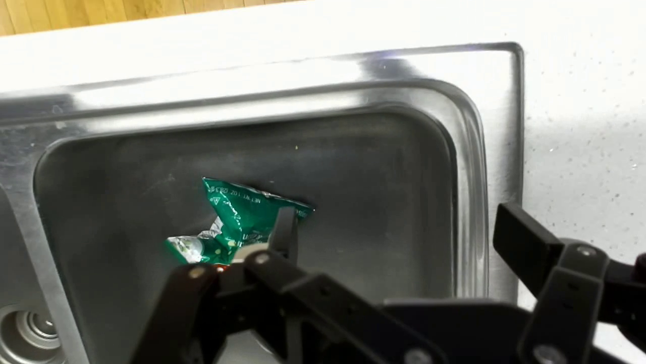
**I want the depth gap: how far behind the point at 414,327 is the point at 127,162, in inches?**
12

**Need depth of the point at 550,71 from the camera. Give it in inches.**
11

**How much is the distance from the point at 479,21 to the point at 592,70, in inches?**
4

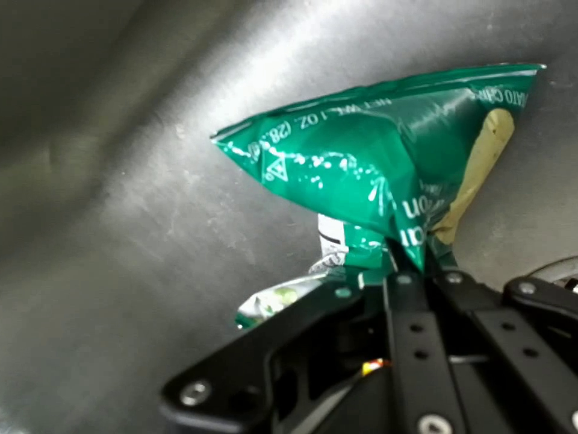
**Need depth of the green foil snack packet at 344,163 from the camera. Give it in inches.**
5

**How much is the distance from the point at 440,390 to the green foil snack packet at 344,163, in inches?**
3

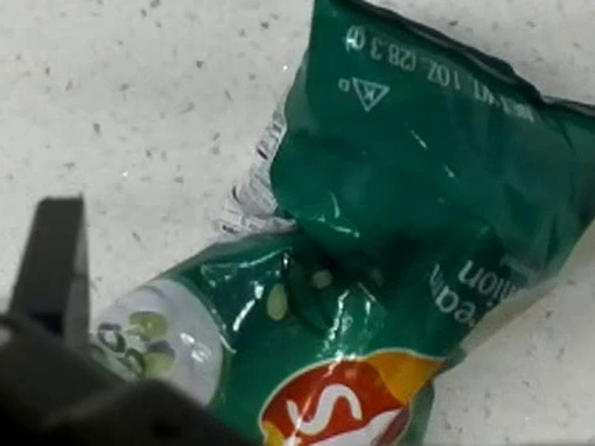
**Need depth of the packet at 451,183 from the camera. Give it in inches.**
10

**How much is the distance from the point at 364,223 to the point at 235,218, in inches?**
2

